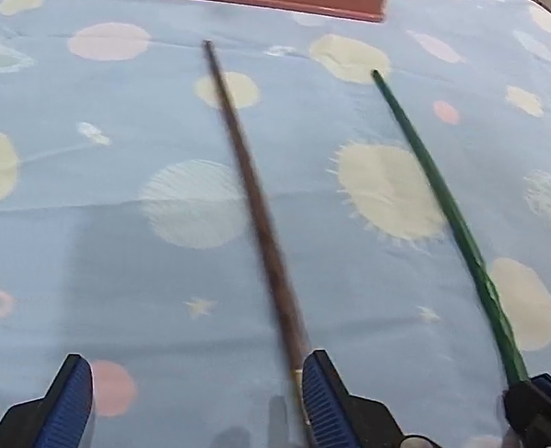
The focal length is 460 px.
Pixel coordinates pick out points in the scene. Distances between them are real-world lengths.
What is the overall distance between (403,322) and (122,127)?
0.500 feet

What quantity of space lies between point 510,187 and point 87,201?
0.750 ft

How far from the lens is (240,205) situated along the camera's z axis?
0.632 feet

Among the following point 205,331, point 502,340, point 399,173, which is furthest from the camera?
point 399,173

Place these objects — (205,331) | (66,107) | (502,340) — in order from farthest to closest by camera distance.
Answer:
(66,107) > (502,340) > (205,331)

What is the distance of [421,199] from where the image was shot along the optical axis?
0.729 ft

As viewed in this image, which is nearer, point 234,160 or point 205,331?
point 205,331

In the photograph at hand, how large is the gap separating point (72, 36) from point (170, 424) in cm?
22.5

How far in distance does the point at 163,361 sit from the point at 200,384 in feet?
0.048

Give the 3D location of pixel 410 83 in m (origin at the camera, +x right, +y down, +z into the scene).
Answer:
(0.091, -0.091, 0.284)

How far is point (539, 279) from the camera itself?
21.0 centimetres

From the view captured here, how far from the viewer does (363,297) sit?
0.180 meters

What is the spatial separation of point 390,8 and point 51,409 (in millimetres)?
387

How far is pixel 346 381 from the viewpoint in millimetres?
156

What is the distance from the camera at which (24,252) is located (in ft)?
0.508

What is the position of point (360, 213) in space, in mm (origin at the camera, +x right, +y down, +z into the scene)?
(39, -5, 206)

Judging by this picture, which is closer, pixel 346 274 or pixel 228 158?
pixel 346 274

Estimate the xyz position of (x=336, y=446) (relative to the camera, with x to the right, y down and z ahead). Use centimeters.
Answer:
(1.4, 4.6, 8.9)

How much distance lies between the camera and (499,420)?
159mm

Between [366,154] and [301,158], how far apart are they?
38 millimetres

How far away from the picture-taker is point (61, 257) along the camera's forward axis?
0.158 m

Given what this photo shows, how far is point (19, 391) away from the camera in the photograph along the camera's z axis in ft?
0.409

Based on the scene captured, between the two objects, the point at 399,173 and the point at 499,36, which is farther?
the point at 499,36
